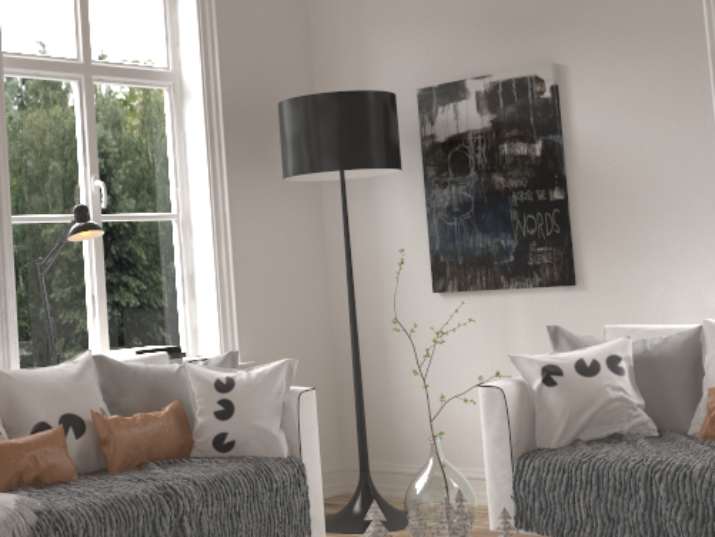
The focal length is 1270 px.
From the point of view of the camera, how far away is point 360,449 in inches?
209

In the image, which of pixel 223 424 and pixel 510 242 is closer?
pixel 223 424

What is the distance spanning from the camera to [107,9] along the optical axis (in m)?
5.34

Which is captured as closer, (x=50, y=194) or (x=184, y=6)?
(x=50, y=194)

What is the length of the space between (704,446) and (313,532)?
133 centimetres

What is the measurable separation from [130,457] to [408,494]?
4.05ft

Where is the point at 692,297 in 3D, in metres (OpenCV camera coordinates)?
(1.26, 0.10, 4.92)

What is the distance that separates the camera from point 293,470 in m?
4.30

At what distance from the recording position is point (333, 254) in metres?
6.03

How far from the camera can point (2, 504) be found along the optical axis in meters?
3.44

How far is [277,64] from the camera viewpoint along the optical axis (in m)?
5.86

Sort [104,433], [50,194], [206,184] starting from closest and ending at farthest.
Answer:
[104,433], [50,194], [206,184]

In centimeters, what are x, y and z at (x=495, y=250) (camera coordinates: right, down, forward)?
(58, -8, 541)

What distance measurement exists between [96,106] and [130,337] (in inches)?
39.1

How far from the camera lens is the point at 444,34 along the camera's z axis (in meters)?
5.57

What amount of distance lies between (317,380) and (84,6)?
79.7 inches

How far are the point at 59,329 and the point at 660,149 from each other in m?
2.47

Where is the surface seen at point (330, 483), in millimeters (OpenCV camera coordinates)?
(-131, 992, 5964)

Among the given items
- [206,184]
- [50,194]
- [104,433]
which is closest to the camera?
[104,433]

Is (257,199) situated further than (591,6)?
Yes

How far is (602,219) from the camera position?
5.14 metres

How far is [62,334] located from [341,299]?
4.81 feet

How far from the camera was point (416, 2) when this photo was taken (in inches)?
223
